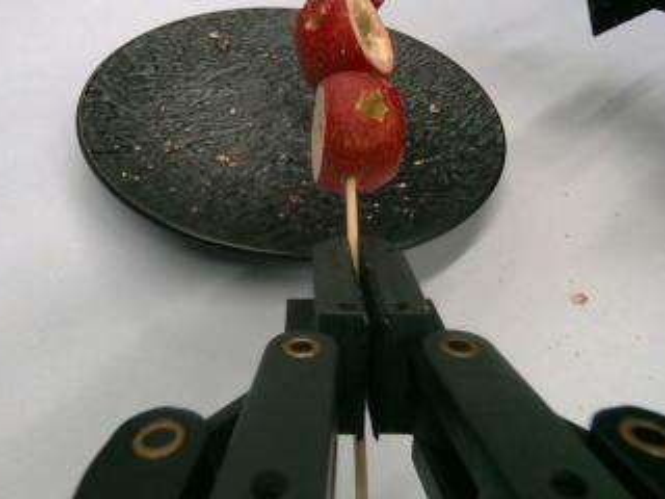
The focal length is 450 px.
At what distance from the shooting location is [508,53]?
343 millimetres

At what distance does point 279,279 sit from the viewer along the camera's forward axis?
0.181m

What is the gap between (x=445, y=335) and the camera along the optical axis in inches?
2.93

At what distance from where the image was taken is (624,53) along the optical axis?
1.197ft

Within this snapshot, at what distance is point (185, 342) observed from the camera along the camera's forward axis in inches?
6.24

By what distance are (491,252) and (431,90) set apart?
0.107 m

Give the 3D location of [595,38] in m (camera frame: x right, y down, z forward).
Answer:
(0.214, -0.172, 0.377)

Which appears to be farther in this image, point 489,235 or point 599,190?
point 599,190

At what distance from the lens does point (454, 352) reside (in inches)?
2.76

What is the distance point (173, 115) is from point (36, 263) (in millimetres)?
96

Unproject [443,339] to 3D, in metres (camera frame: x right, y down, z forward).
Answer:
(0.018, 0.014, 0.073)

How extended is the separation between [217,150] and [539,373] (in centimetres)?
16.5

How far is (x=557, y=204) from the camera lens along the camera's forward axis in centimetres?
23.4

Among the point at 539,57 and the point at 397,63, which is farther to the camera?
the point at 539,57

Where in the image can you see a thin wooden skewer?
(350, 213)

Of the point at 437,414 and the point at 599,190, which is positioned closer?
the point at 437,414

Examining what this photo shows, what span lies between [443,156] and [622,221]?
96mm

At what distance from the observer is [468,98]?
0.822ft
